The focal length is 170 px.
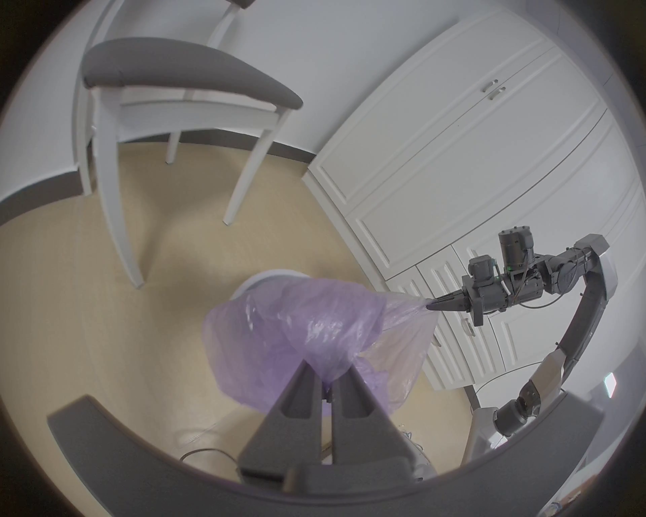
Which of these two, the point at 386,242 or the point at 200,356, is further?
the point at 386,242

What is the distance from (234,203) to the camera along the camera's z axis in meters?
0.485

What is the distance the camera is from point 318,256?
76.3 centimetres

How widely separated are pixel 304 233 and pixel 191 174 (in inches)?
21.07

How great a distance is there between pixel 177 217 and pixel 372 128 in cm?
89.7

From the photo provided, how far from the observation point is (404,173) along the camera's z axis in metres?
0.686

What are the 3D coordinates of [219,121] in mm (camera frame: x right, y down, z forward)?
(-155, -207, 193)

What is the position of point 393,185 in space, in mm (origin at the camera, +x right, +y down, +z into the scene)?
(321, -340, 731)

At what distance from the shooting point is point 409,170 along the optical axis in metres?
0.671

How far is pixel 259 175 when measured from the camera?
0.793m

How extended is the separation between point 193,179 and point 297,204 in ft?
1.612

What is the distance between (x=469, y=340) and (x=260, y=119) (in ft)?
3.659

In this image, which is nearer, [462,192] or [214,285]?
[214,285]

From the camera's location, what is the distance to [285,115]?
30.9 centimetres

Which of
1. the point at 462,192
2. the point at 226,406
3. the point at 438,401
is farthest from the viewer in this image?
the point at 438,401

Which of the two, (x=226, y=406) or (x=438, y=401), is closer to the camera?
(x=226, y=406)

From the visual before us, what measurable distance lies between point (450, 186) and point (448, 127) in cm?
26.4

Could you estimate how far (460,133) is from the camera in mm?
496

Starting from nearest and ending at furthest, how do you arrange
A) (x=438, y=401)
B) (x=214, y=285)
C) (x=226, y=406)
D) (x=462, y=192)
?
(x=226, y=406) < (x=214, y=285) < (x=462, y=192) < (x=438, y=401)

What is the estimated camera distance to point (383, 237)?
819 millimetres

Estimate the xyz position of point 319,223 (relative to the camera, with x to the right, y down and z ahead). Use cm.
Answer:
(-2.0, -18.5, 90.1)

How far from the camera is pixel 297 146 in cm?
102.7

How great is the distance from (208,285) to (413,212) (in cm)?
81.3
